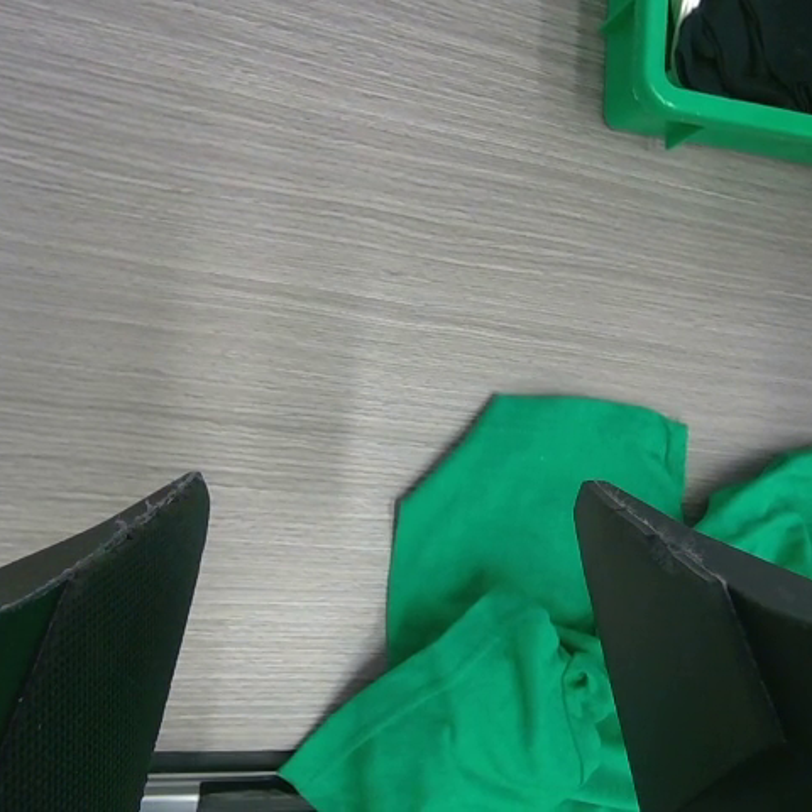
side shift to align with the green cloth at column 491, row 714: right by 4.1 centimetres
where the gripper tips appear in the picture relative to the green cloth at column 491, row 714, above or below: above
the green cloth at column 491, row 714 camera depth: 31.9 centimetres
